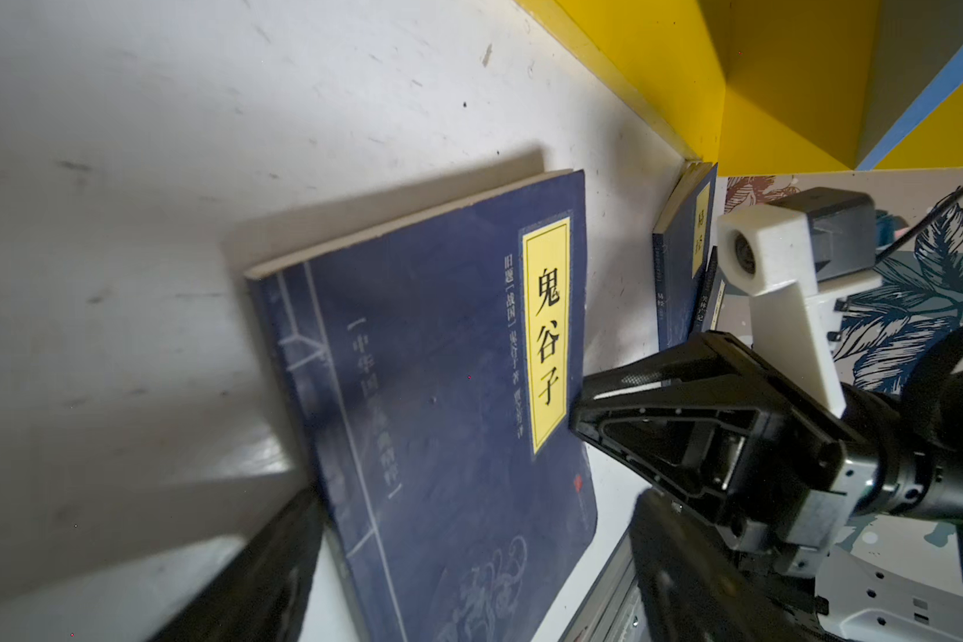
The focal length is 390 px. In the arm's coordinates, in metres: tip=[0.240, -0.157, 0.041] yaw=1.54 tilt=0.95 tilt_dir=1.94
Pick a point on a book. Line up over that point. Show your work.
Book: pixel (423, 318)
Going straight down, the gripper lands at: (400, 473)
Gap right in the image ~ 0.008 m
Gap up in the image ~ 0.040 m
Image right, in the arm's axes = (cos(yaw), sin(yaw)) = (cos(1.54), sin(1.54)) = (0.031, 1.000)
Image up, in the arm's axes = (-sin(yaw), cos(yaw)) = (-1.000, 0.031)
Move = gap right * image right + gap up * image up = 0.008 * (0.031, 1.000) + 0.040 * (-1.000, 0.031) = (-0.040, 0.009) m
New position = tip + move = (0.240, -0.157) + (-0.040, 0.009) = (0.200, -0.148) m
Length of the move = sqrt((-0.040)**2 + 0.009**2) = 0.041 m
Lined up to begin with (within 0.02 m)? 0.041 >= 0.02, so no
